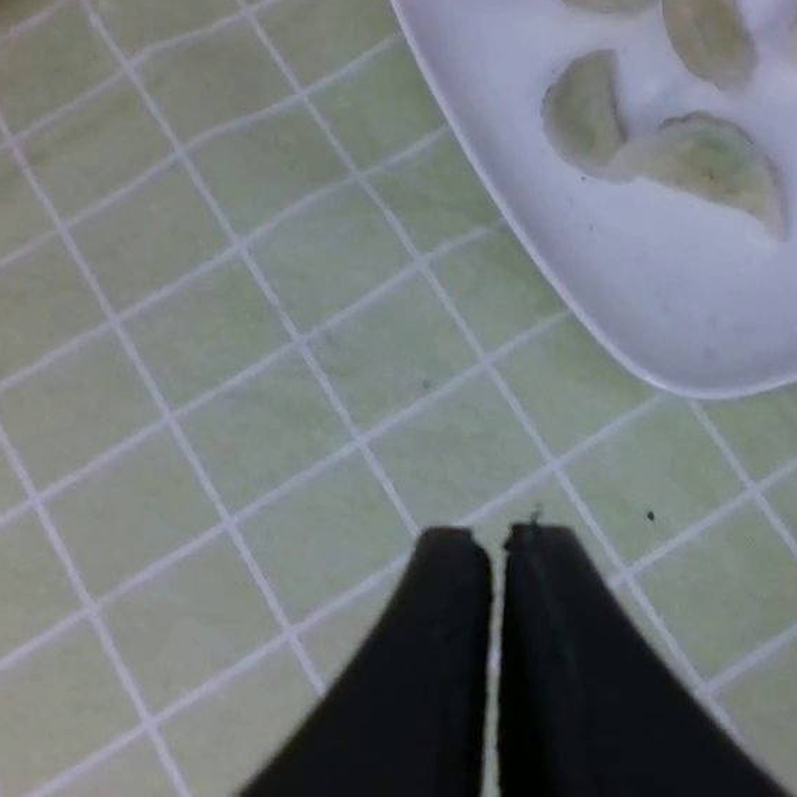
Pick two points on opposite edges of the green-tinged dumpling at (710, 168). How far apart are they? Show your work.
True span ≈ 2.6 cm
Endpoints: (700, 196), (730, 122)
Span in the image = sqrt((730 - 700)^2 + (196 - 122)^2) = 80 px
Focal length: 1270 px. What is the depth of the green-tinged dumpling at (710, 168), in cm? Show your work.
Distance from the camera = focal length * true span / span in the image = 1270 * 2.6 / 80 = 41.3 cm
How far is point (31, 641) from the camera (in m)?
0.389
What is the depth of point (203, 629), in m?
0.388
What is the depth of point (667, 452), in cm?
40.0
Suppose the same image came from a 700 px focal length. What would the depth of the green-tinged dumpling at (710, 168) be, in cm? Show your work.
Distance from the camera = focal length * true span / span in the image = 700 * 2.6 / 80 = 22.8 cm
